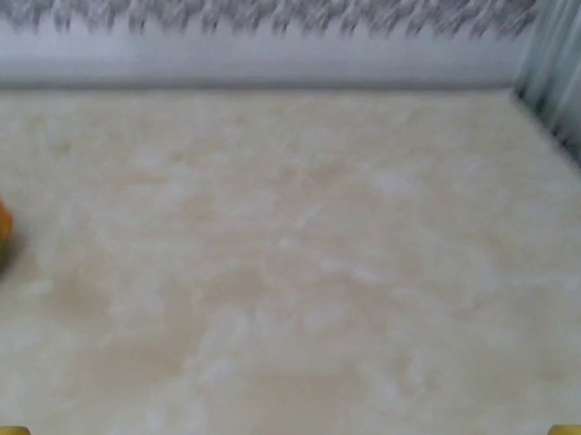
**Question:** i need the depth for pixel 464,303
**Answer:** From the lens, pixel 464,303 is about 27.3 centimetres away.

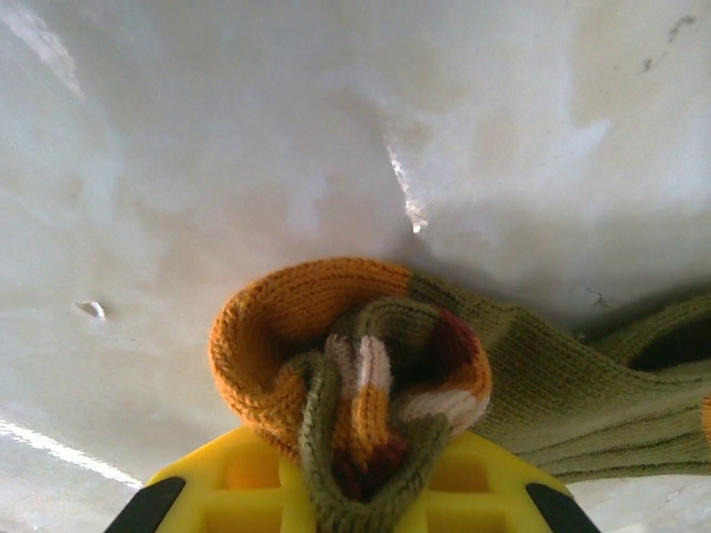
**Question:** i need the depth for pixel 196,373
**Answer:** From the lens, pixel 196,373 is about 9.5 centimetres away.

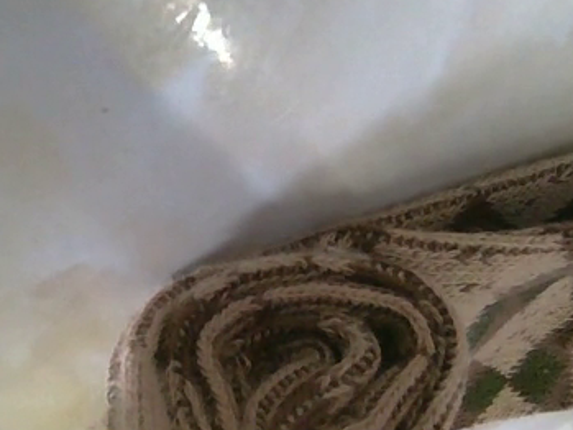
**Question:** i need the depth for pixel 151,232
**Answer:** From the lens, pixel 151,232 is about 7.7 centimetres away.

